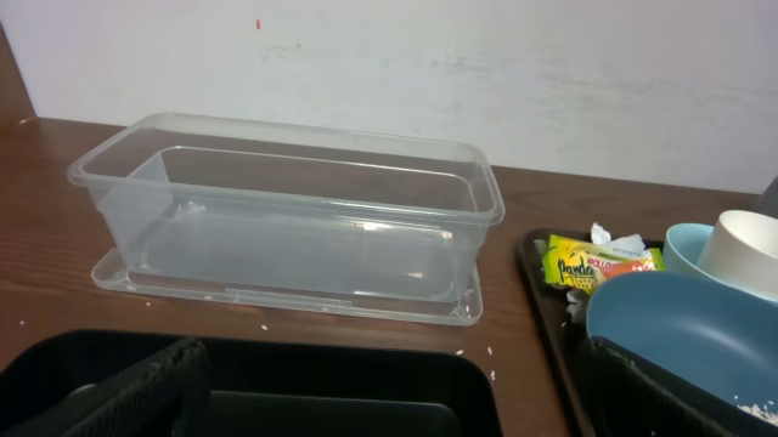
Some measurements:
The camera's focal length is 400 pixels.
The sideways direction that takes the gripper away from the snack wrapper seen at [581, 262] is left.
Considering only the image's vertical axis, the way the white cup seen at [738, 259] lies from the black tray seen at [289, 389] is up.
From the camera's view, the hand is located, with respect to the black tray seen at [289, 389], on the right.
